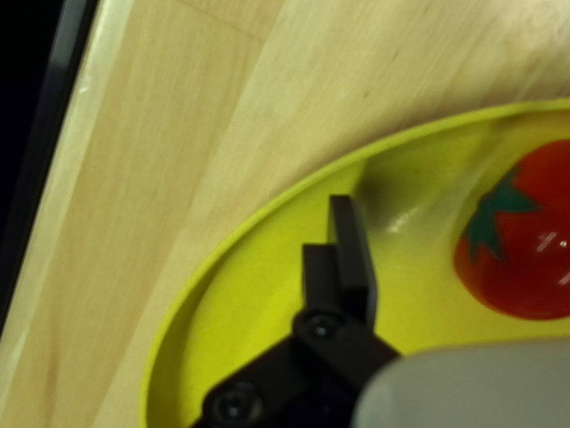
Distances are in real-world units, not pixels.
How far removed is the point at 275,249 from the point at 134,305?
5.6cm

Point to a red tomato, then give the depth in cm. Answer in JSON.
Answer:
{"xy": [554, 229], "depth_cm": 15.0}

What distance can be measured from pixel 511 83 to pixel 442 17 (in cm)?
2.9

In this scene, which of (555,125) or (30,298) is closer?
(555,125)

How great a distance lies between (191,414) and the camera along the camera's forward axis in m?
0.214

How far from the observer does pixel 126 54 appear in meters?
0.153

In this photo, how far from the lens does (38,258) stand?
18.5cm

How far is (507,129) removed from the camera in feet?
0.524

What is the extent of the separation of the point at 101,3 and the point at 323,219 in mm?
88

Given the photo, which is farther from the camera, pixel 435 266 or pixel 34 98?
pixel 435 266

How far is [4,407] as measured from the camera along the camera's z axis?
0.721 feet

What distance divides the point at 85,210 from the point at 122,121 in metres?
0.033

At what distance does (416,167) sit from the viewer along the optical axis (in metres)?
0.166

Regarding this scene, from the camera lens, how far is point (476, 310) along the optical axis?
19.3 cm

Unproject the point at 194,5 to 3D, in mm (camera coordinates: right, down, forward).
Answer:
(-24, -55, 146)

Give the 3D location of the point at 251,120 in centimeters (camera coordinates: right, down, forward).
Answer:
(-1.0, -2.7, 16.2)

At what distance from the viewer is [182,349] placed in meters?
0.194
